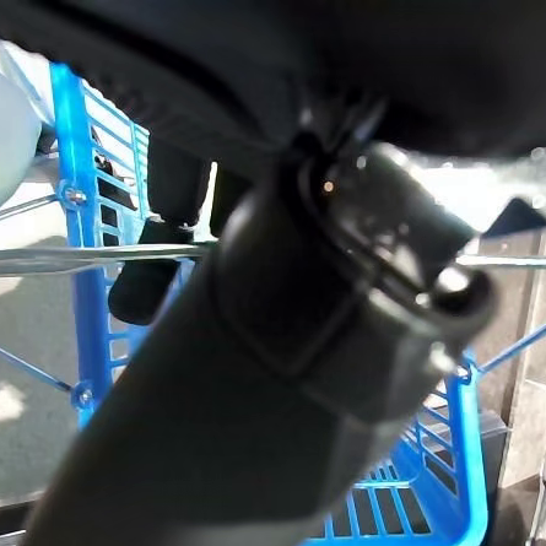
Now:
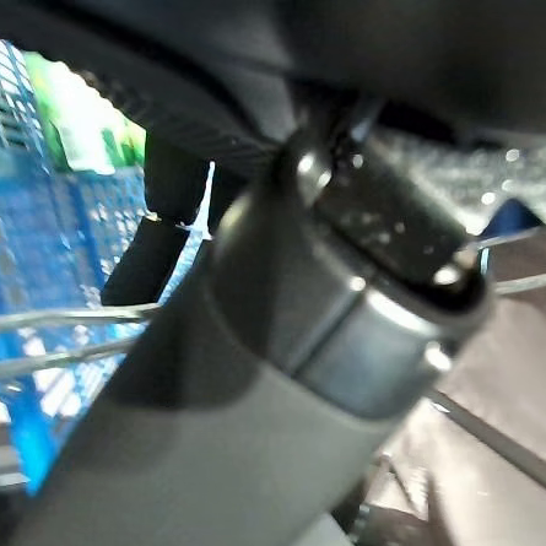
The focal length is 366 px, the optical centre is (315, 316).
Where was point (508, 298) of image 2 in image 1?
out of view
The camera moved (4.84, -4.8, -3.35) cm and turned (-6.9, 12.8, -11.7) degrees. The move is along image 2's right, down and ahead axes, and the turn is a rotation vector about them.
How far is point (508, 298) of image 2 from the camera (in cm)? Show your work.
In image 1: out of view, so can't triangulate
Depth ≈ 91.2 cm
